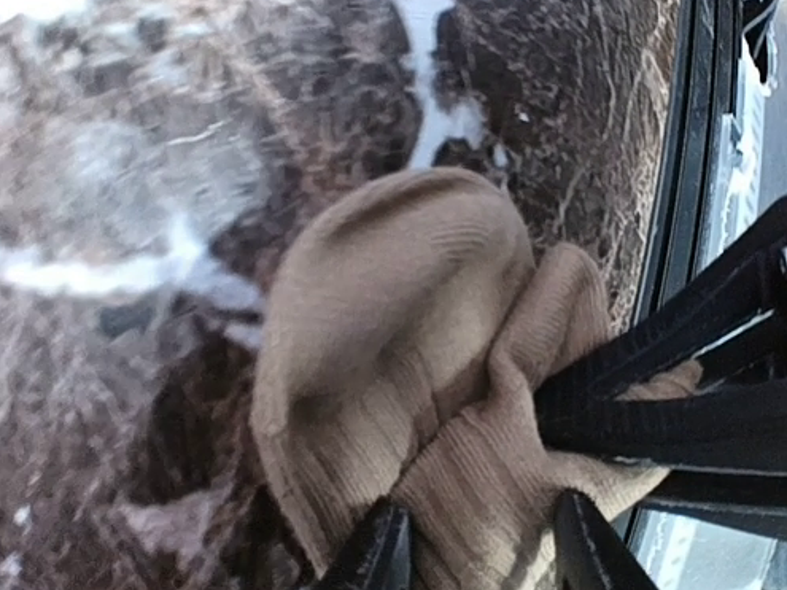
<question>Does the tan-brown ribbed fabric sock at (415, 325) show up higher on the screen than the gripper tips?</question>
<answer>Yep.</answer>
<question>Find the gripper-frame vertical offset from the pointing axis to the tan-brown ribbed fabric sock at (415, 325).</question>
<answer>Up 0.033 m.</answer>
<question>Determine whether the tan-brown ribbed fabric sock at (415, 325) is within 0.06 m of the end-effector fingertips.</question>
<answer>Yep.</answer>
